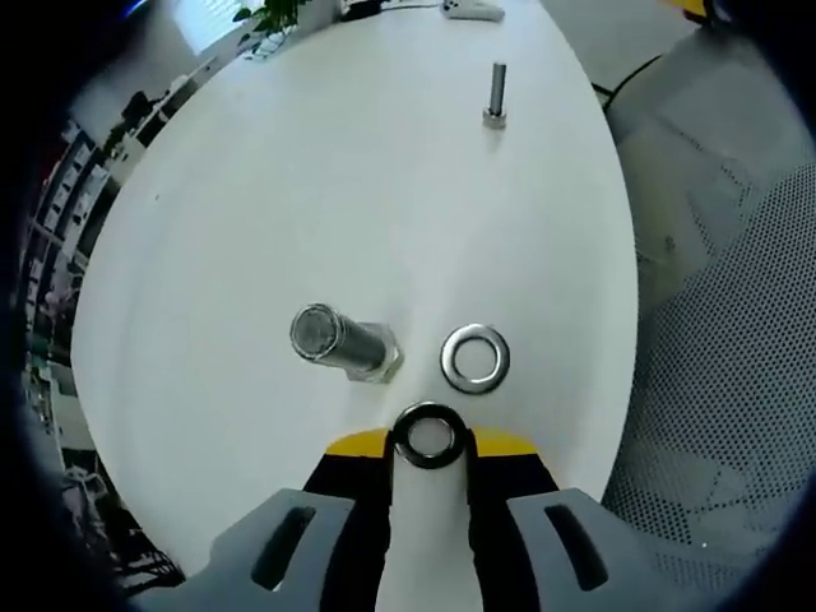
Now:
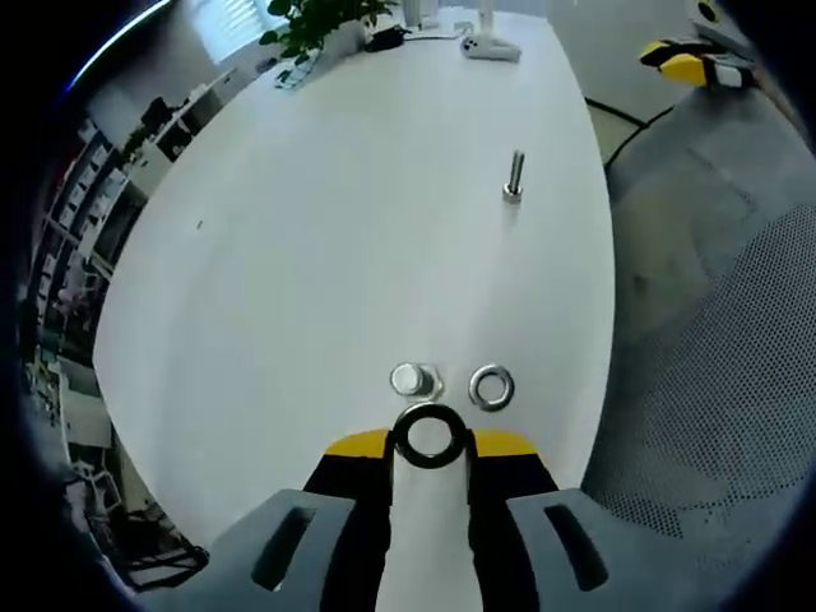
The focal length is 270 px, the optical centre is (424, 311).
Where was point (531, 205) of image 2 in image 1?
[519, 134]
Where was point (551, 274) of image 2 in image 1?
[552, 207]
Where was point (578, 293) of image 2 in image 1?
[589, 232]
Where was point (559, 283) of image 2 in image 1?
[563, 218]
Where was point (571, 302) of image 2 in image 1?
[582, 242]
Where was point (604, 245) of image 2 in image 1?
[614, 181]
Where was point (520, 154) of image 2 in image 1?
[501, 66]
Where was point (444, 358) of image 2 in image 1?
[404, 317]
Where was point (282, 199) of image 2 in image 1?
[236, 156]
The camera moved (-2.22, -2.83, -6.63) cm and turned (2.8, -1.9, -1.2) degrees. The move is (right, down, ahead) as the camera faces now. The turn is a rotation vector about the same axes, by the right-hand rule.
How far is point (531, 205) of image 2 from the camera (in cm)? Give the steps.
Same point in image 1: (519, 134)
Lens distortion: too large to triangulate
Depth by eye ≈ 25.4 cm
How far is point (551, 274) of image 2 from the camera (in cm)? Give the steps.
Same point in image 1: (552, 207)
Lens distortion: too large to triangulate
Depth by eye ≈ 22.8 cm
